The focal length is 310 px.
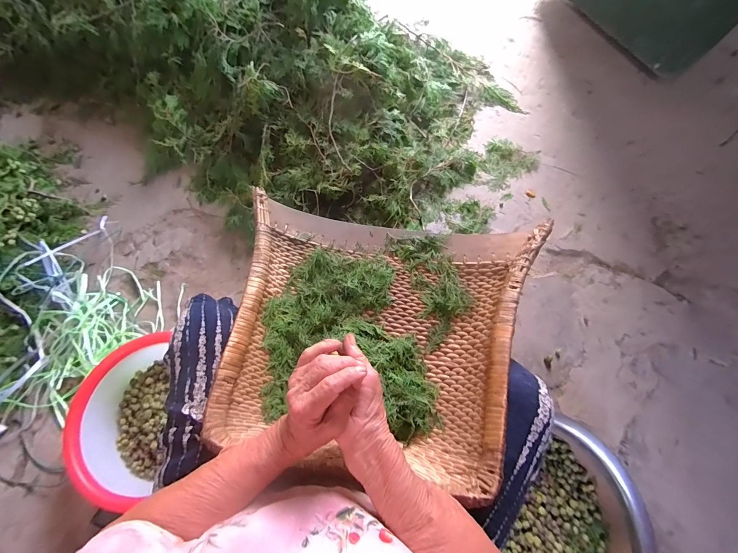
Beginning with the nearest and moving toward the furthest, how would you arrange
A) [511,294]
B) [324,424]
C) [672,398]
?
1. [324,424]
2. [511,294]
3. [672,398]

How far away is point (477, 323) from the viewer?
52.6 centimetres

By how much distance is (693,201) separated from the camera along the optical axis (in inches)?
41.62

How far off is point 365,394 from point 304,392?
0.07 meters

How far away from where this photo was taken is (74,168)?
1044 mm

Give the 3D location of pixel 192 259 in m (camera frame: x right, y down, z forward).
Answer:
(-0.550, -0.053, 0.978)

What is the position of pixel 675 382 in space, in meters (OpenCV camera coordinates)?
(0.815, 0.282, 0.837)

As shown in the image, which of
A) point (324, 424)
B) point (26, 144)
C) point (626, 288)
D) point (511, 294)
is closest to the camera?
point (324, 424)

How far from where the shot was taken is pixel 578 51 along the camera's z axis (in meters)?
1.25

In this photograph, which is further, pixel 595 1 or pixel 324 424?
pixel 595 1

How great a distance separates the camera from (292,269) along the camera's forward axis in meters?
0.58

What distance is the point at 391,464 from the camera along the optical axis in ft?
1.09

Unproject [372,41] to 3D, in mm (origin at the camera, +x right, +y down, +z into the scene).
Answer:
(11, -694, 926)

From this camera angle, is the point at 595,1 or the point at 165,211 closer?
the point at 165,211

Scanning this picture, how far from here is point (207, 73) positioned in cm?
98.9

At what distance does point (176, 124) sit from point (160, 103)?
71 millimetres

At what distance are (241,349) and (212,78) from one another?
3.173 feet

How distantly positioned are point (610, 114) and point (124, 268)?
69.28 inches

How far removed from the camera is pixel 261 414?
0.48 metres

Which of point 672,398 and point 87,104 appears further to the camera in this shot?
point 87,104

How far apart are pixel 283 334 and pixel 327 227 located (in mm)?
224

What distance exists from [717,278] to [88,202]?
6.519 ft

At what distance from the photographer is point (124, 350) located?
2.525 ft
